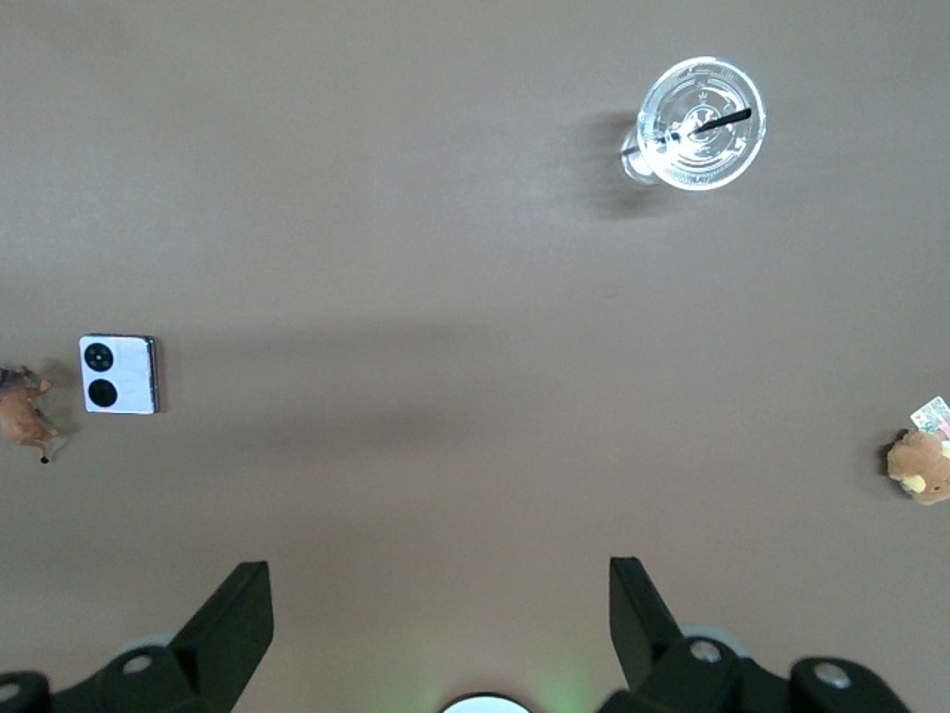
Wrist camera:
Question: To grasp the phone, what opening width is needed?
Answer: About 3.2 in.

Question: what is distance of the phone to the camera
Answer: About 24.2 in.

